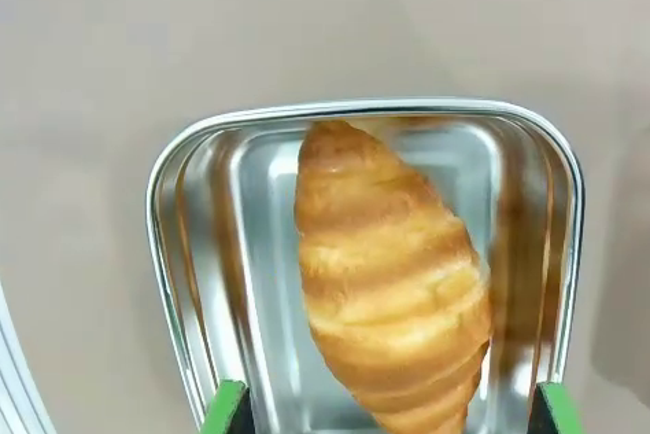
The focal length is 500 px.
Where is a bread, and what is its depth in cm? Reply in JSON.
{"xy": [396, 304], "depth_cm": 15.6}
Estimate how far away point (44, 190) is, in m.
0.185
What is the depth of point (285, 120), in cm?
12.7
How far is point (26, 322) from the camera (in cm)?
20.9
